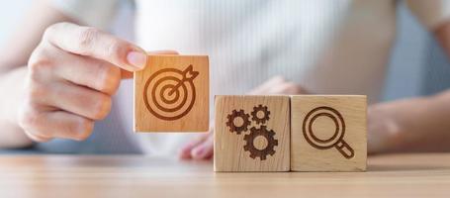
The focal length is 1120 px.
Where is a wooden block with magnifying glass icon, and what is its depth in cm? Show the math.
Position in the image: (328, 133)
Opposite edges: (296, 170), (360, 95)
Size in pixels = √((360 − 296)² + (170 − 95)²) = 99 px
Actual size ≈ 5.8 cm
Distance from the camera = focal length × actual size / size in pixels = 1120 × 5.8 / 99 = 65.6 cm
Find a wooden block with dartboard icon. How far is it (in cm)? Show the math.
Position in the image: (172, 94)
Opposite edges: (146, 131), (200, 55)
Size in pixels = √((200 − 146)² + (131 − 55)²) = 93 px
Actual size ≈ 5.5 cm
Distance from the camera = focal length × actual size / size in pixels = 1120 × 5.5 / 93 = 66.2 cm
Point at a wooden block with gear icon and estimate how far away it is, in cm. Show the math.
Position in the image: (251, 134)
Opposite edges: (219, 170), (285, 96)
Size in pixels = √((285 − 219)² + (170 − 96)²) = 99 px
Actual size ≈ 5.8 cm
Distance from the camera = focal length × actual size / size in pixels = 1120 × 5.8 / 99 = 65.6 cm
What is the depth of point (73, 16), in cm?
96.8
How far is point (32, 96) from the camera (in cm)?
75.7
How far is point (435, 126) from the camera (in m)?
0.960
